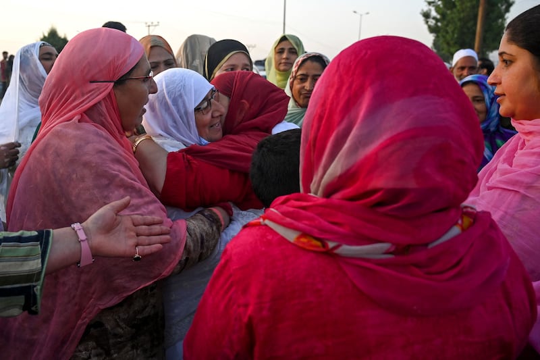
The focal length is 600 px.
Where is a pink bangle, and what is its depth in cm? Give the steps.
Location: (83, 246)
Edge pixels: (77, 222), (87, 264)
Span in the image = √((87 − 77)² + (264 − 222)²) = 43 px
True span ≈ 6.9 cm
Depth = focal length × true span ÷ span in the image = 600 × 6.9 ÷ 43 = 96.3 cm
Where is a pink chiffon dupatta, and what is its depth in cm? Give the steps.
Location: (395, 178)
Edge pixels: (355, 44), (438, 312)
Span in the image = √((438 − 355)² + (312 − 44)²) = 281 px
True span ≈ 37.7 cm
Depth = focal length × true span ÷ span in the image = 600 × 37.7 ÷ 281 = 80.5 cm
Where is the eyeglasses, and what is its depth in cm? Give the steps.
Location: (135, 78)
Edge pixels: (90, 82), (153, 76)
Span in the image = √((153 − 90)² + (82 − 76)²) = 63 px
True span ≈ 14.1 cm
Depth = focal length × true span ÷ span in the image = 600 × 14.1 ÷ 63 = 134.3 cm
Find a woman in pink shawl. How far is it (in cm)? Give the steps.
Location: (372, 231)
Edge pixels: (305, 358), (453, 80)
Span in the image = √((453 − 305)² + (358 − 80)²) = 315 px
True span ≈ 42.7 cm
Depth = focal length × true span ÷ span in the image = 600 × 42.7 ÷ 315 = 81.3 cm
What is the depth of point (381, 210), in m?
0.80
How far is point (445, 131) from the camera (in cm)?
79.5
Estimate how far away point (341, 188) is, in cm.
83.3
